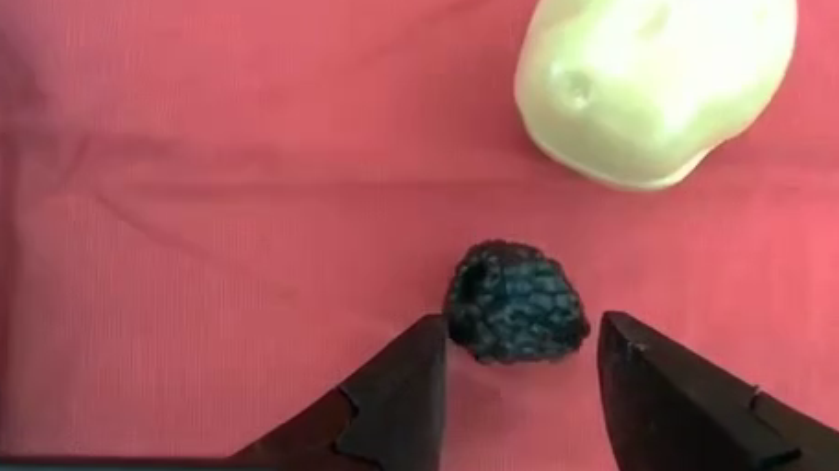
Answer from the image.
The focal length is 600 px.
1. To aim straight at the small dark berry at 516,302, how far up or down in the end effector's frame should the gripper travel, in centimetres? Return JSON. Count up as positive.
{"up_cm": 0.9}
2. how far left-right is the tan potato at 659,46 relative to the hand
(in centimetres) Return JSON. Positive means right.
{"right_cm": 2.3}
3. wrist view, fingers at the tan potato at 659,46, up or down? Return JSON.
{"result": "up"}
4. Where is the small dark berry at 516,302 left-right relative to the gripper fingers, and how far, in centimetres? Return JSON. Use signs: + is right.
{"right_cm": 0.1}
